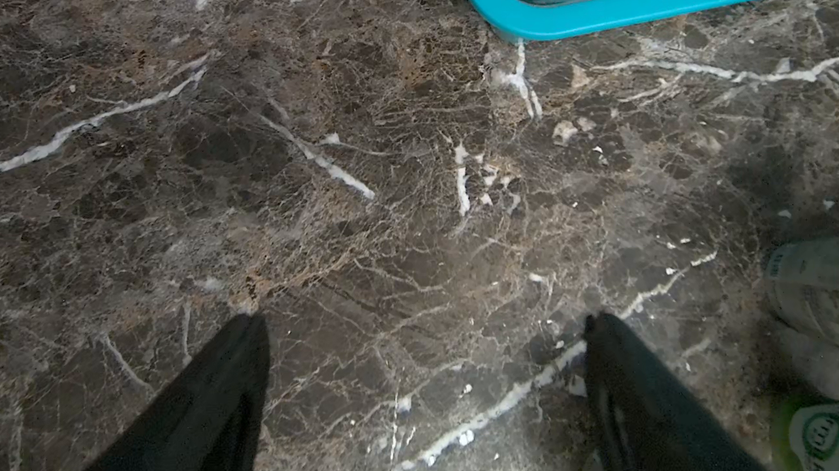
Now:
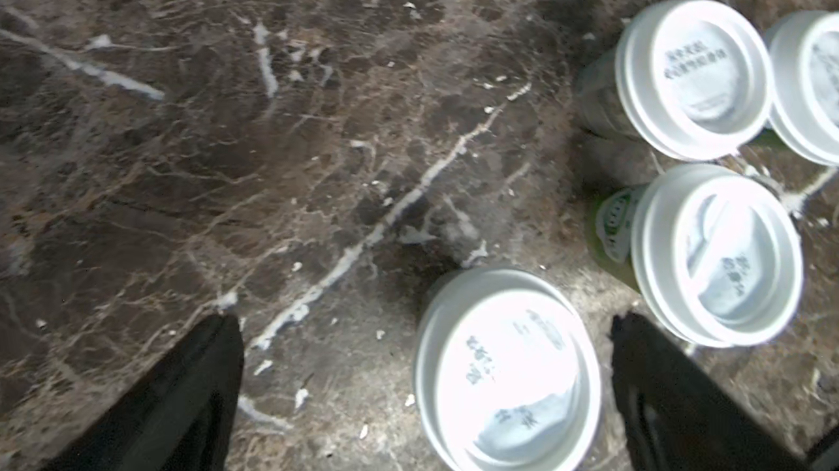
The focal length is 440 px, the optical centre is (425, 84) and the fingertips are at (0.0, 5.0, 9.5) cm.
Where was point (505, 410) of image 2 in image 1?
out of view
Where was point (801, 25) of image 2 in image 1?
out of view
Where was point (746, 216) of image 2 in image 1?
out of view
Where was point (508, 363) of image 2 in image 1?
out of view
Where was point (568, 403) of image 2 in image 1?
out of view
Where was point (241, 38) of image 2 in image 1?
[443, 155]
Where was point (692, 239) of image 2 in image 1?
out of view
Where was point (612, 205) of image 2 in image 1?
[815, 420]
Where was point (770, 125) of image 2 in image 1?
out of view
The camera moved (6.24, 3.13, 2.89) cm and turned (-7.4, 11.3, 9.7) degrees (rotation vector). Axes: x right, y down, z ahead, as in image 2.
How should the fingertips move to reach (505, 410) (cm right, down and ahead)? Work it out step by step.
Same point in image 1: out of view, so can't triangulate
Estimated depth ≈ 16.5 cm
Right of the camera ≈ 3.0 cm
Down from the camera ≈ 11.5 cm
From the fingertips = (right, down, depth) − fingertips = (3.0, 11.5, 16.5) − (0.0, 5.0, 9.5) = (3.0, 6.5, 7.0) cm
Between the fingers? no
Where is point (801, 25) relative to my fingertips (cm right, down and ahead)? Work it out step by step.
Same point in image 1: out of view, so can't triangulate
Estimated depth ≈ 21.5 cm
Right of the camera ≈ 18.4 cm
Down from the camera ≈ -2.7 cm
From the fingertips = (right, down, depth) − fingertips = (18.4, -2.7, 21.5) − (0.0, 5.0, 9.5) = (18.4, -7.7, 12.0) cm
Between the fingers? no
